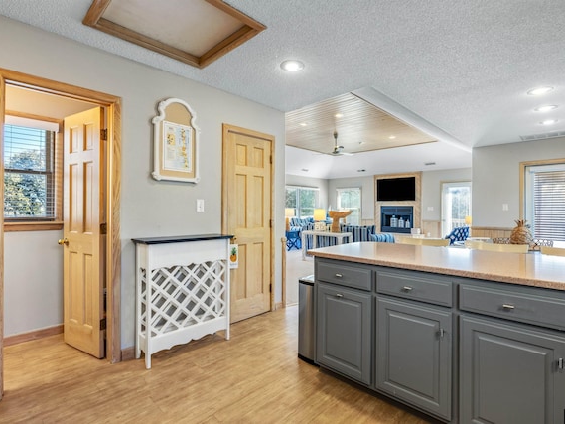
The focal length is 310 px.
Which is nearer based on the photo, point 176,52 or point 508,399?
point 508,399

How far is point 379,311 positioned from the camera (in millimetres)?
1882

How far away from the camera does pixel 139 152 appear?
2.62m

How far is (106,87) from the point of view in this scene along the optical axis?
8.05ft

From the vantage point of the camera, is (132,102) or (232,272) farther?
(232,272)

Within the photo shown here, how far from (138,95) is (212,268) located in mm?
1593

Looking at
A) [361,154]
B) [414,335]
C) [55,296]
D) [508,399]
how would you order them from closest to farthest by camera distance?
[508,399]
[414,335]
[55,296]
[361,154]

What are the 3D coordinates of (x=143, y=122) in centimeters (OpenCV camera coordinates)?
(-116, -75, 264)

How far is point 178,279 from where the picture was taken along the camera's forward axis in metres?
2.79

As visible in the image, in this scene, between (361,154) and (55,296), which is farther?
(361,154)

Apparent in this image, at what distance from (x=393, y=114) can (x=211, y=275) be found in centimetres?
350

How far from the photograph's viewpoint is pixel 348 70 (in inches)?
105

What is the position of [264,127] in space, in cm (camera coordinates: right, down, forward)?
(-20, -97, 357)

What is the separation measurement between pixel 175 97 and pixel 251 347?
7.59 ft

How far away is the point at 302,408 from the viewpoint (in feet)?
6.11

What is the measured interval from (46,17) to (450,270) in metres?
2.87

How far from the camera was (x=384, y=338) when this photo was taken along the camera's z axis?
6.08 feet

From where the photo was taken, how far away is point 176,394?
2.04 meters

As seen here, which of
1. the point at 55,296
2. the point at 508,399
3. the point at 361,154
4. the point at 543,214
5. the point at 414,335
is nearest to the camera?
the point at 508,399

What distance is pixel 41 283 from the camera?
296cm

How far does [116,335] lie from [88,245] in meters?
0.76

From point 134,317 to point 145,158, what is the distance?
1.32m

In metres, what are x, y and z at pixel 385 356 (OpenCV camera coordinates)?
(0.63, 0.88, 1.85)
